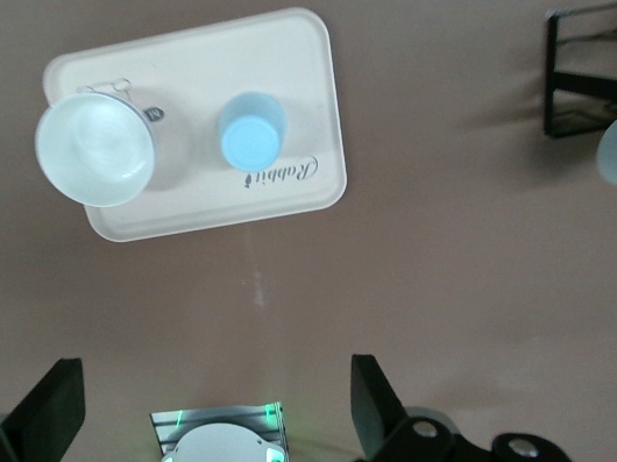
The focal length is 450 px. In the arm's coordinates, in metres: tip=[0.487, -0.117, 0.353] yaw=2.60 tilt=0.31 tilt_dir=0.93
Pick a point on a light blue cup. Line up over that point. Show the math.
Light blue cup: at (253, 119)
Spot straight below the gripper: (244, 146)
Offset right in the image ≈ 0.008 m
Offset up in the image ≈ 0.026 m
Image right, in the arm's axes = (cos(yaw), sin(yaw)) = (cos(2.60), sin(2.60)) = (-0.857, 0.516)
Image up, in the arm's axes = (-sin(yaw), cos(yaw)) = (-0.516, -0.857)
Move = offset right × image right + offset up × image up = 0.008 × (-0.857, 0.516) + 0.026 × (-0.516, -0.857) = (-0.020, -0.018) m
Target = tip + move = (0.487, -0.117) + (-0.020, -0.018) = (0.467, -0.135) m
Length of the move = √((-0.020)² + (-0.018)²) = 0.027 m
Already lined up (within 0.02 m)? 0.027 ≥ 0.02, so no
